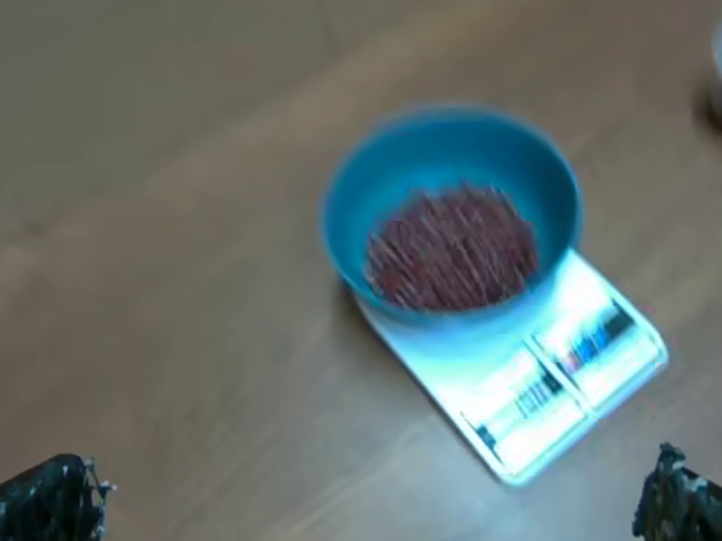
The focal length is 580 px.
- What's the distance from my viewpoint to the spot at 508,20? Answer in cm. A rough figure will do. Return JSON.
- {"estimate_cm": 63}
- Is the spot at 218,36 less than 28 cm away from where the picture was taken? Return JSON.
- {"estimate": false}
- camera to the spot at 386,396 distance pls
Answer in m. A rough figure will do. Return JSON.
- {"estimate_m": 0.43}
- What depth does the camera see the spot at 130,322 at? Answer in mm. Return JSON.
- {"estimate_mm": 505}
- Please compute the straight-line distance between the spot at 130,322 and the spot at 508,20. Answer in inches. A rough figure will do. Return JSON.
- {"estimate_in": 20}
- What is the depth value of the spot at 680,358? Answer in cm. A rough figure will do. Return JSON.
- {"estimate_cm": 41}
